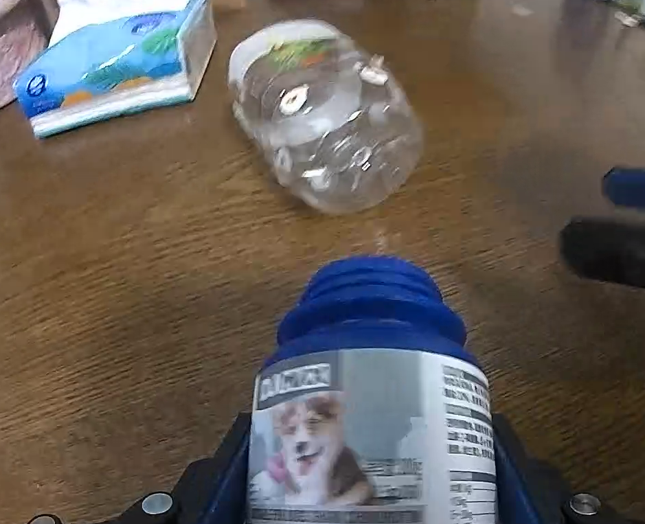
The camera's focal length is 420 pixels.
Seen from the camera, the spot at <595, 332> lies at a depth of 0.153 m.
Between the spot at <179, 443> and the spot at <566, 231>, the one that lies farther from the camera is the spot at <179, 443>.
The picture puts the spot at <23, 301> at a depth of 0.180 m.
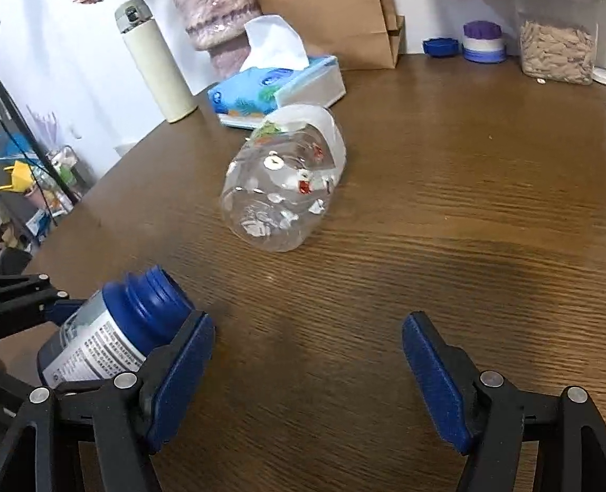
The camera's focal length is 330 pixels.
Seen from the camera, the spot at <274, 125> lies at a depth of 0.205 m.
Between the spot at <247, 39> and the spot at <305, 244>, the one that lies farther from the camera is the spot at <247, 39>.
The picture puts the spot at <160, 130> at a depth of 0.503 m.
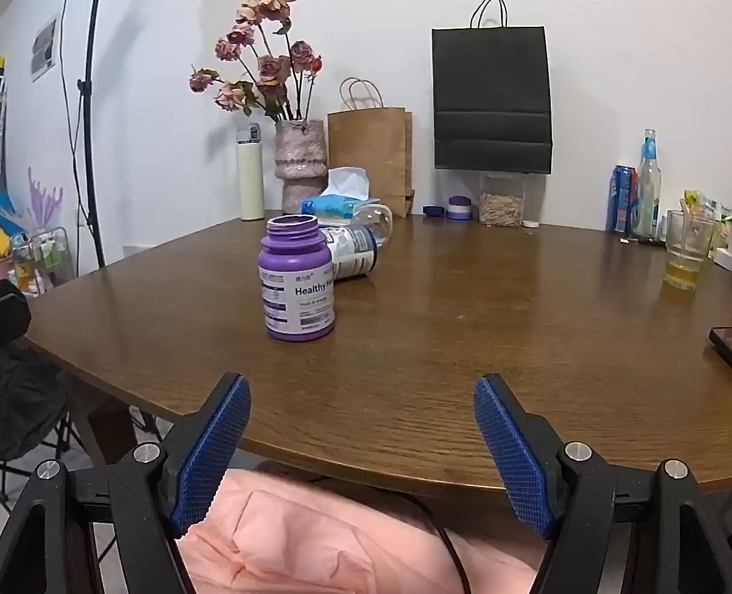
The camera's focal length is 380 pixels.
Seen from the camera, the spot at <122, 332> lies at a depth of 0.319 m.
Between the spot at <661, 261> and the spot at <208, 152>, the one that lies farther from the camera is the spot at <208, 152>.
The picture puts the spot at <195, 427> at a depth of 0.081 m.
